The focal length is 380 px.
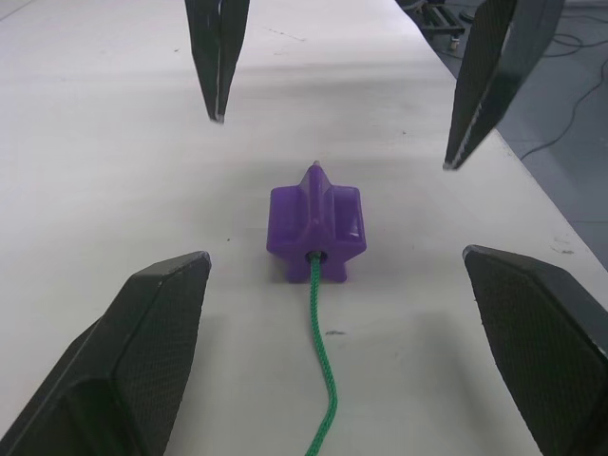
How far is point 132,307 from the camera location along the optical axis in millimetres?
65

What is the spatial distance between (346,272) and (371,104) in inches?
5.28

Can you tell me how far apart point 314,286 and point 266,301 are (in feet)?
0.059

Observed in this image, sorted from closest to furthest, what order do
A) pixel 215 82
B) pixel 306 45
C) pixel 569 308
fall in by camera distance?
pixel 569 308 < pixel 215 82 < pixel 306 45

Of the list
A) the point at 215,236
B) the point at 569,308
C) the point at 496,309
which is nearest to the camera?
the point at 569,308

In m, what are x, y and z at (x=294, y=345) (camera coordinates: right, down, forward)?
(-0.003, 0.037, 0.117)

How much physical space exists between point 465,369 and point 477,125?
7.0 cm

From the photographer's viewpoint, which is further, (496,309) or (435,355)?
(435,355)

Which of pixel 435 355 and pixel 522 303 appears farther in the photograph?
pixel 435 355

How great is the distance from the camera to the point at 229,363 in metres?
0.113

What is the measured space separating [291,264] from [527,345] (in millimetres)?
73

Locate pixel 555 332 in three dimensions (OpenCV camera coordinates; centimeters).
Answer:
(4.4, 1.9, 6.5)

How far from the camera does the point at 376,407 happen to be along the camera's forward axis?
103 mm

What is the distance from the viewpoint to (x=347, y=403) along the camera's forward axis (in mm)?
104

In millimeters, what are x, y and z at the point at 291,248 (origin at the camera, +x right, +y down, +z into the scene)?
(-4, 7, 121)

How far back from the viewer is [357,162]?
185 millimetres

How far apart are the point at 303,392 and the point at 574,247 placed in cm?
12.1

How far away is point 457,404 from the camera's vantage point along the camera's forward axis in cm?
10.3

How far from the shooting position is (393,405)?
104mm

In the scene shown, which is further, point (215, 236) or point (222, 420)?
point (215, 236)

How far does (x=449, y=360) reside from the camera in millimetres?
113

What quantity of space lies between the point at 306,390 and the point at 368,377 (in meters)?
0.019

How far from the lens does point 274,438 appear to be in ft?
0.320
